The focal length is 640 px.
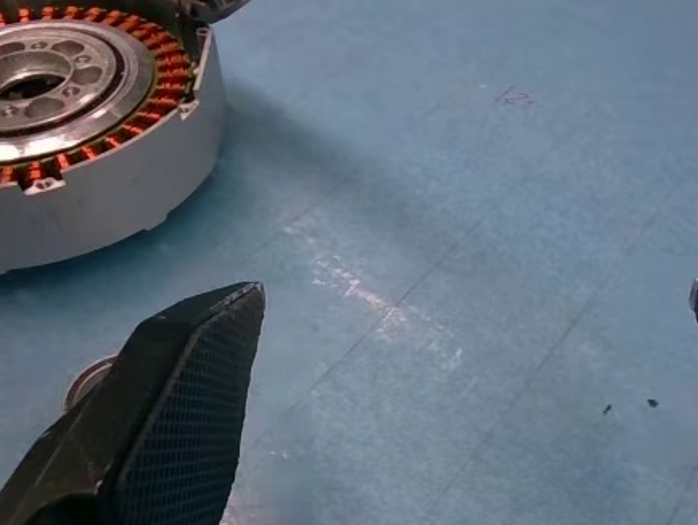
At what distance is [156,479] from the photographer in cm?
6.8

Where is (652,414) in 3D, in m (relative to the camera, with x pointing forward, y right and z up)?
(0.134, 0.066, -0.033)

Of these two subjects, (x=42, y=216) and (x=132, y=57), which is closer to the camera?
(x=42, y=216)

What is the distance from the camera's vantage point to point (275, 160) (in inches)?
7.41

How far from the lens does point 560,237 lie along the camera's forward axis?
167 mm

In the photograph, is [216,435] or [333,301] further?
[333,301]

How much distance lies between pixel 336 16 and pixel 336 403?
15.7cm

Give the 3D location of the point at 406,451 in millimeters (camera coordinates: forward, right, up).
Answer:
(133, 12, -39)

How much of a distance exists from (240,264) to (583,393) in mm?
88

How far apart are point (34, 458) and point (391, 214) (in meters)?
0.12

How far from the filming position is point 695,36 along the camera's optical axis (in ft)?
0.76

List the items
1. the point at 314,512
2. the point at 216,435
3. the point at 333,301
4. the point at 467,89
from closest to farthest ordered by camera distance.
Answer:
the point at 216,435, the point at 314,512, the point at 333,301, the point at 467,89

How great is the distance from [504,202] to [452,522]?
0.290 ft

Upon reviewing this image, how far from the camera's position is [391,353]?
14.7 cm

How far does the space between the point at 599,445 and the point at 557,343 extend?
0.03m

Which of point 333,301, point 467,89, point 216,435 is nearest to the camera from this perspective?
point 216,435

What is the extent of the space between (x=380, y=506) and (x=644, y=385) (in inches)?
2.54

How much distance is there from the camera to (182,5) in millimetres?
178

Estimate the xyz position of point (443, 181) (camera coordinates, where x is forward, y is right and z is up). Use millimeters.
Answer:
(182, 27, 23)

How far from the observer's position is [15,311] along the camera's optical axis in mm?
157

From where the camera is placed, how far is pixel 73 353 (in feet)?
0.49

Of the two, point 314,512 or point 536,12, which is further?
point 536,12

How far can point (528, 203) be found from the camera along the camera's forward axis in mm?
175
